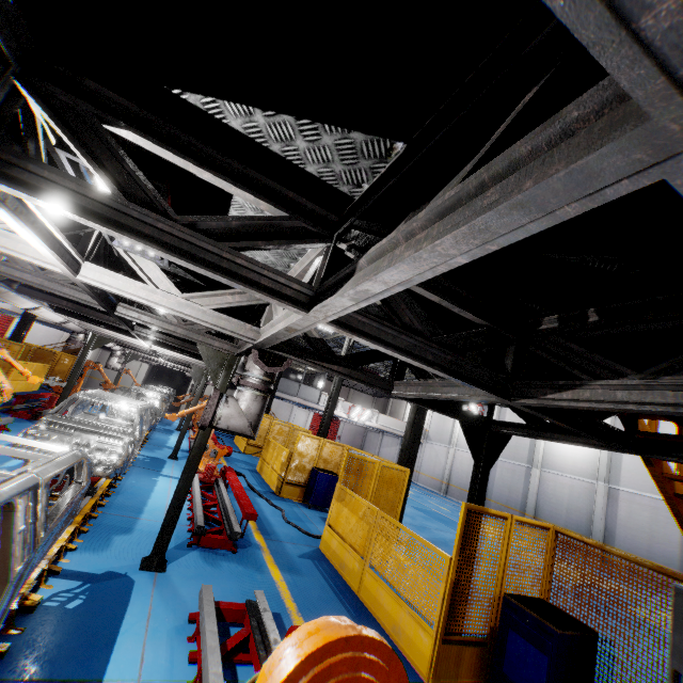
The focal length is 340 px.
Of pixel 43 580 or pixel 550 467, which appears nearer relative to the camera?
pixel 43 580

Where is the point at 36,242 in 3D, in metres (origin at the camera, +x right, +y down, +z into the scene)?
(-2.33, -0.76, 2.61)

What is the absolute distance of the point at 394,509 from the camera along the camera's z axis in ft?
29.4

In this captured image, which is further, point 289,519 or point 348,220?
point 289,519

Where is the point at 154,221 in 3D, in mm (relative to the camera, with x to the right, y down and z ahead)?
(-1102, -707, 2010)

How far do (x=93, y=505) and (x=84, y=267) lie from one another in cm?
514

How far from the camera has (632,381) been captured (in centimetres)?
230

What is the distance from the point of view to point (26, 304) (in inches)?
288

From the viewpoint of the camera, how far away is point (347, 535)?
23.8ft

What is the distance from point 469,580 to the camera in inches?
191

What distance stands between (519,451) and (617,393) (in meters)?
25.6

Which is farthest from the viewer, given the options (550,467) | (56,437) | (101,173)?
(550,467)

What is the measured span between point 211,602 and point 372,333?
3904 millimetres

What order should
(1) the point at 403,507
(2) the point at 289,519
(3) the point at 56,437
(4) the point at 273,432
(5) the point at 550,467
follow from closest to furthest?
1. (3) the point at 56,437
2. (2) the point at 289,519
3. (1) the point at 403,507
4. (4) the point at 273,432
5. (5) the point at 550,467

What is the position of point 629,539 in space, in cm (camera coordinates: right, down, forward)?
(1462, 1006, 1736)

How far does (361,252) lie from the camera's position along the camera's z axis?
1.86 meters

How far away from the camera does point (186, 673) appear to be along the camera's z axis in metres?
3.44

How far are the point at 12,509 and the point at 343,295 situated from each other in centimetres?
239

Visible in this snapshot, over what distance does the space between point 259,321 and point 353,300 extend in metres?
3.04

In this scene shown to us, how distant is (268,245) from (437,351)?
1.57 metres

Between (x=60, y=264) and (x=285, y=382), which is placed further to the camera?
(x=285, y=382)

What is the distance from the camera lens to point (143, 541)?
5824 millimetres

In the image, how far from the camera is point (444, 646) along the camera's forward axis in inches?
180
